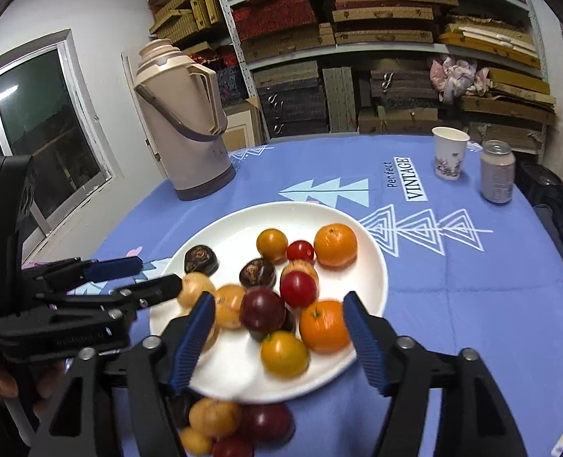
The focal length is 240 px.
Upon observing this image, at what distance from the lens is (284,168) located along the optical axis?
1.677 ft

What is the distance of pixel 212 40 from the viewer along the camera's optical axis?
1.358 meters

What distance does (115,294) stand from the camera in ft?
0.363

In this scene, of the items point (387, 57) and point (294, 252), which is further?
point (387, 57)

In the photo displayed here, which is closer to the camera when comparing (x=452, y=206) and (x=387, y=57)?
(x=452, y=206)

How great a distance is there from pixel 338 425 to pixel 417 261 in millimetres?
193

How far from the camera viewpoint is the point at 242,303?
0.589 feet

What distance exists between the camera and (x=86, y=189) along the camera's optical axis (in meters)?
1.061

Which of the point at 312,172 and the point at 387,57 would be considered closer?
the point at 312,172

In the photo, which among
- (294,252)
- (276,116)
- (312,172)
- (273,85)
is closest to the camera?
(294,252)

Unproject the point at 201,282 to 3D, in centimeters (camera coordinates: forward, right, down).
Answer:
(24.0, -8.6, 5.7)

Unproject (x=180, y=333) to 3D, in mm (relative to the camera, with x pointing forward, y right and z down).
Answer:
(76, -38, 39)

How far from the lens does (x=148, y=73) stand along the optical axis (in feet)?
1.130

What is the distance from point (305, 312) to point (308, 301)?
0.010 m

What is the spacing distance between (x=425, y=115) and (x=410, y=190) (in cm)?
103.5

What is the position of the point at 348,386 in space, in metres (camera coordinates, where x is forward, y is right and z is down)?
(0.158, 0.056, 0.130)

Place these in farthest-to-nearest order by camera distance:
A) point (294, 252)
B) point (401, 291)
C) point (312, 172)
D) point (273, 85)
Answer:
point (273, 85) → point (312, 172) → point (294, 252) → point (401, 291)

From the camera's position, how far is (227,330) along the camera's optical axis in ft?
0.731

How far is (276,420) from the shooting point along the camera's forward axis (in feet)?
0.408

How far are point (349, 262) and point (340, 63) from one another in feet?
4.247

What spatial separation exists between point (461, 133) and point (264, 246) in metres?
0.399

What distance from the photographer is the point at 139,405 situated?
0.132 feet

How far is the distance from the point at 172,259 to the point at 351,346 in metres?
0.240
